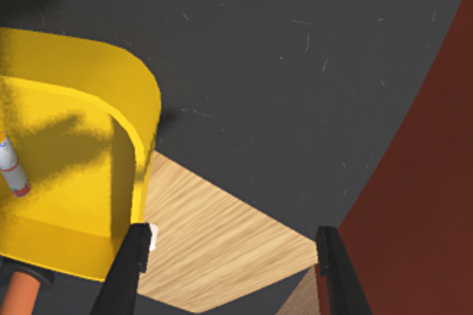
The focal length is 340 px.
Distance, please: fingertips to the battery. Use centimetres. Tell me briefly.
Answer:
Around 24.5 cm, I'd say.
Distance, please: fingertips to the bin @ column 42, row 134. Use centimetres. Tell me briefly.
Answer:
Around 21.9 cm, I'd say.
